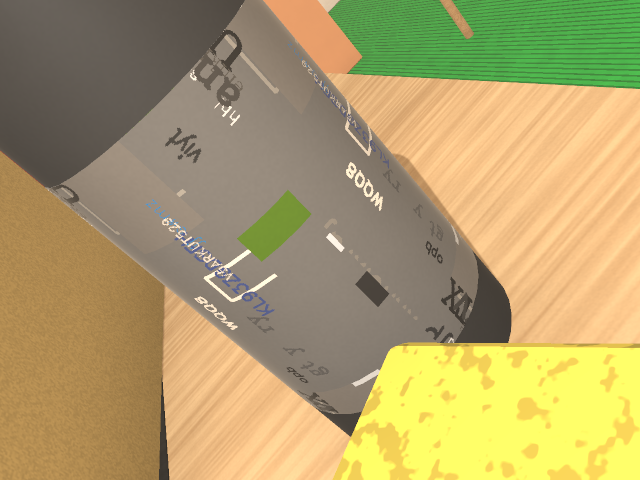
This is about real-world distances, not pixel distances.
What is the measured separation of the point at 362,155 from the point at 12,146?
0.200 ft

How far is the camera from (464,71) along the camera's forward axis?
1.899 metres

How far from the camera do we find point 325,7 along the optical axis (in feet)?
10.741

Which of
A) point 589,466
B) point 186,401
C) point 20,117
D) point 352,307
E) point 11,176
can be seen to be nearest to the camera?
point 589,466

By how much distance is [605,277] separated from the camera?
0.144 metres

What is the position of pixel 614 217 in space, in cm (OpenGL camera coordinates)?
(6.8, 0.5, -15.4)

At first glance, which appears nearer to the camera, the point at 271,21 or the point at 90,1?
the point at 90,1

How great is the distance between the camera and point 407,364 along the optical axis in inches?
4.46

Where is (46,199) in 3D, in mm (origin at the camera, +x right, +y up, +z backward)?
(-111, 16, -272)

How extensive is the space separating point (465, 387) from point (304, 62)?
6.4 centimetres

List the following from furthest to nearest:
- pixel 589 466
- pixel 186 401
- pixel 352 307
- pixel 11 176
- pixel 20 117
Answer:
pixel 11 176, pixel 186 401, pixel 352 307, pixel 20 117, pixel 589 466

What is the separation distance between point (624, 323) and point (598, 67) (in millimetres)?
1511

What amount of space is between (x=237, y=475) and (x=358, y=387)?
0.208 feet

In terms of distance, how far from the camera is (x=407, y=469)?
0.323 ft

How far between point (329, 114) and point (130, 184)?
0.124ft

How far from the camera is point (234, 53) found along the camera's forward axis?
109 mm

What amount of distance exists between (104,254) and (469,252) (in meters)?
0.180

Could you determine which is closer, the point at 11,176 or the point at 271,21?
the point at 271,21

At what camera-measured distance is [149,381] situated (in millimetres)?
240

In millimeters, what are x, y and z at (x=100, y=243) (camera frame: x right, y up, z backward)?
(-94, -1, -285)

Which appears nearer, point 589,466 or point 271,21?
point 589,466

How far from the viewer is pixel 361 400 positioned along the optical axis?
0.141 m

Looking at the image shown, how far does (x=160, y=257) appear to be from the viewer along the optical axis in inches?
4.77
